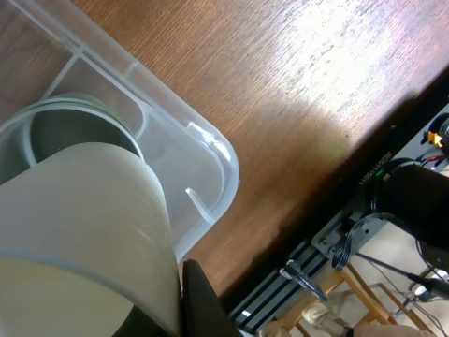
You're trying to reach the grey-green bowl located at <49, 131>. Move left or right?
Left.
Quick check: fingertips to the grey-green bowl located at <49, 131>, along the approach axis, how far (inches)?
6.1 inches.
